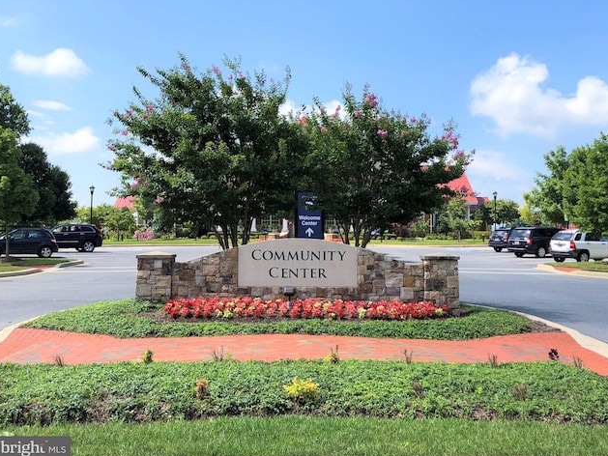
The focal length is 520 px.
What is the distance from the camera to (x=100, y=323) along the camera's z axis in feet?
27.6

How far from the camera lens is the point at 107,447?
11.8 feet

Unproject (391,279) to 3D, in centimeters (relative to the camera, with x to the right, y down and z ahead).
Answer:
(165, 97, 984)

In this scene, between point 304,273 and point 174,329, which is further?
point 304,273

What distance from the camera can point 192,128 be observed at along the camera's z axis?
1008 centimetres

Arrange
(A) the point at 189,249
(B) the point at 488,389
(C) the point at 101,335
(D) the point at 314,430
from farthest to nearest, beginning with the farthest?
(A) the point at 189,249 → (C) the point at 101,335 → (B) the point at 488,389 → (D) the point at 314,430

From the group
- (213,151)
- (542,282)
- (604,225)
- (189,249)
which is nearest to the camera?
(213,151)

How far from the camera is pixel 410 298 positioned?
9754 mm

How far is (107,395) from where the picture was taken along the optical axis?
460cm

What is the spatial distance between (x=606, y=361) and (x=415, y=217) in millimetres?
5793

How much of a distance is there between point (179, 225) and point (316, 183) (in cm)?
319

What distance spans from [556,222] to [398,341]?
42.5 metres

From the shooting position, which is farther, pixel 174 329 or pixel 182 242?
pixel 182 242

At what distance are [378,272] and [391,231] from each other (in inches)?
96.4

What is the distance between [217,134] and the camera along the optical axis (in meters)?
10.5

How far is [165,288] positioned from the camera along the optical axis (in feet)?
32.4

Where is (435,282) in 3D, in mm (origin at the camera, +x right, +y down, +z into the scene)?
(2421, 1005, 9637)

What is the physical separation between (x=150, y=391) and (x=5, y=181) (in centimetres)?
1991

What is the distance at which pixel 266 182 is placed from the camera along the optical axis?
10627 mm

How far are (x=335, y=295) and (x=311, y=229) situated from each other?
3316mm

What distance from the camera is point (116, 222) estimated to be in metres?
58.0

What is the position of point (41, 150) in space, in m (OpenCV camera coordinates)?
(-23.01, -6.81, 45.85)

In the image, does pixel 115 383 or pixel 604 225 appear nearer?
pixel 115 383
